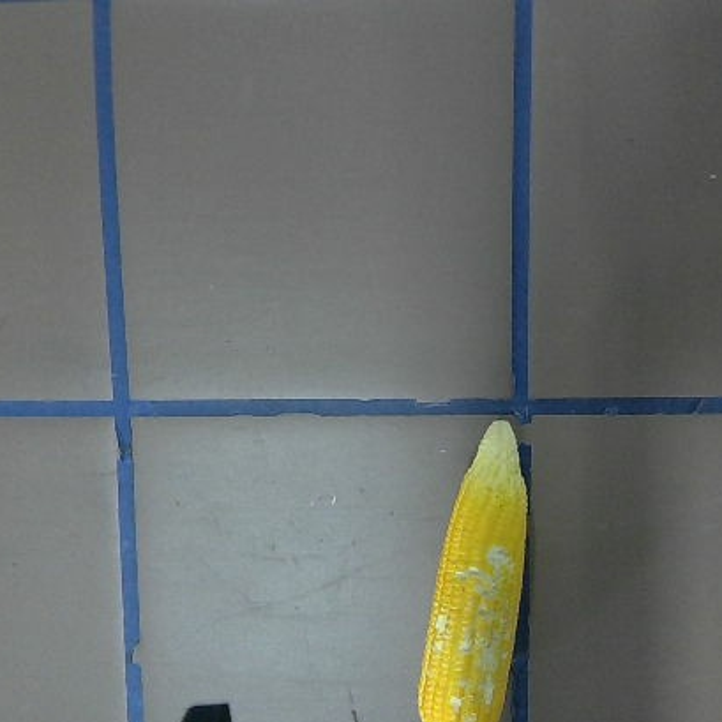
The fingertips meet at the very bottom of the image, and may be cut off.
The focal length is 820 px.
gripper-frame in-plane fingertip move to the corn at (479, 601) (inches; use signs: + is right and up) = (0.9, -2.8)
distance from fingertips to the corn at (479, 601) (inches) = 11.7
